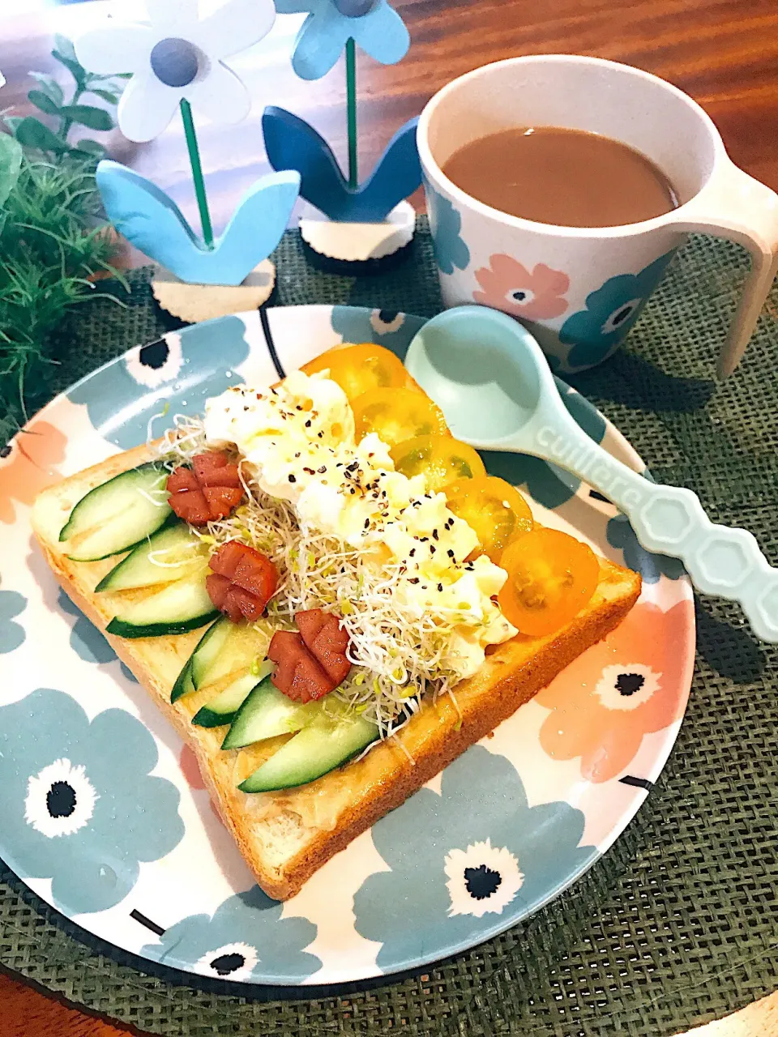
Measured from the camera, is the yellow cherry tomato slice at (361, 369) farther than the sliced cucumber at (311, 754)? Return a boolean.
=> true
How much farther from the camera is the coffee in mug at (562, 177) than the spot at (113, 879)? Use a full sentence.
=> Along the optical axis, the coffee in mug at (562, 177) is offset behind the spot at (113, 879) by 0.060 m.
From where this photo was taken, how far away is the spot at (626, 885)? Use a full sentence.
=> The z-distance from the camera to the spot at (626, 885) is 0.281 m.
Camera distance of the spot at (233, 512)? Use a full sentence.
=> The depth of the spot at (233, 512) is 0.318 m.
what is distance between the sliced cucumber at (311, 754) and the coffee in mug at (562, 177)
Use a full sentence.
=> Between the sliced cucumber at (311, 754) and the coffee in mug at (562, 177), the distance is 0.191 m.
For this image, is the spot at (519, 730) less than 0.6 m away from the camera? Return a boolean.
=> true
